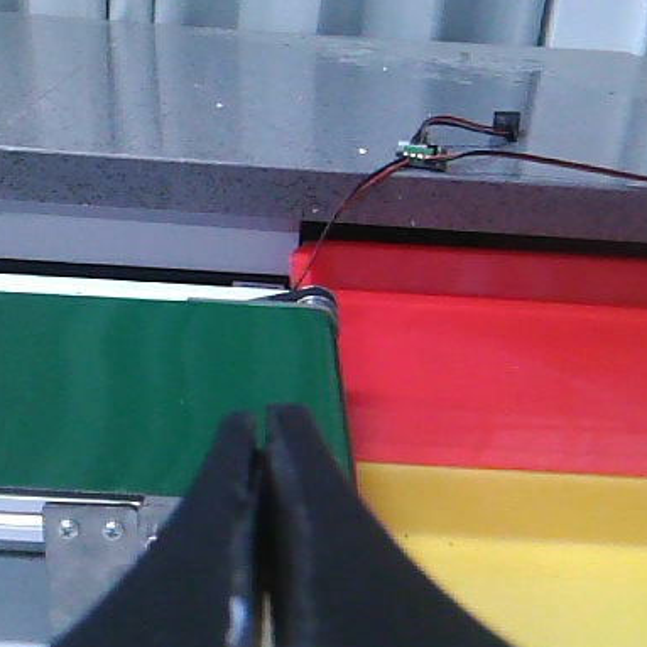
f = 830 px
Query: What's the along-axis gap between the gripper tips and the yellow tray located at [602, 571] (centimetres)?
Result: Around 19.2 cm to go.
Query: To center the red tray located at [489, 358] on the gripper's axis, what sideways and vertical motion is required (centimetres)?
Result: In the gripper's frame, pointing the fingers straight at the red tray located at [489, 358] calls for a shift of 14.0 cm right and 17.7 cm down.
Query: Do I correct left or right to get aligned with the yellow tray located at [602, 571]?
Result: My answer: right.
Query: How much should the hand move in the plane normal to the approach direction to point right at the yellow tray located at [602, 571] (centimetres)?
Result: Move the gripper 14.4 cm right and 18.6 cm down.
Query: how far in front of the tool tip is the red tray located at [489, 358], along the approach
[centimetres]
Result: 36.7 cm along the approach axis.
